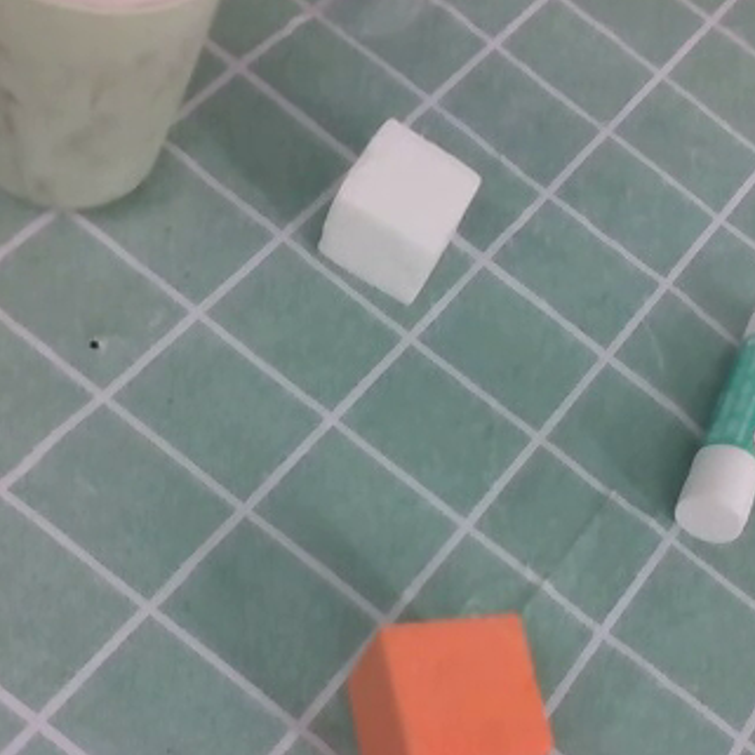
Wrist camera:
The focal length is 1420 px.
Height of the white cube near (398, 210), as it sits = 1.2 inches
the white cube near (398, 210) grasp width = 1.3 inches
